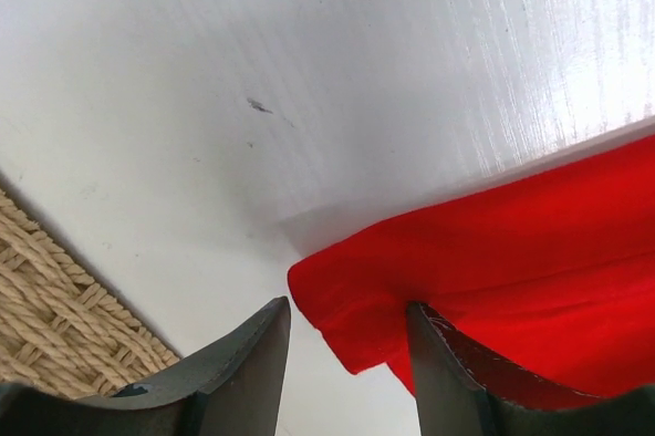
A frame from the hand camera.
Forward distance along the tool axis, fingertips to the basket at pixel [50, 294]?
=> About 2.2 cm.
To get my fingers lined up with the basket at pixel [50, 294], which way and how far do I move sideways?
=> Something like 11.9 cm to the left.
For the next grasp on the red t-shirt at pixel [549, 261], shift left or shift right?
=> Right.
